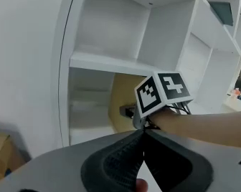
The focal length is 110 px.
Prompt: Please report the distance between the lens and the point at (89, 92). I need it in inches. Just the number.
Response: 18.4

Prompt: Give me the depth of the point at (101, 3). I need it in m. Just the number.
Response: 0.306

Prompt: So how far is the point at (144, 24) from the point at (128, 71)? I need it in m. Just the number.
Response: 0.309

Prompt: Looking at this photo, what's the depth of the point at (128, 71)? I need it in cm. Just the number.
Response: 22.0

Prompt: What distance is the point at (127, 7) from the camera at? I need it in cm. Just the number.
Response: 33.4

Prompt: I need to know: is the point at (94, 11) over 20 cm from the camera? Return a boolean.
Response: True

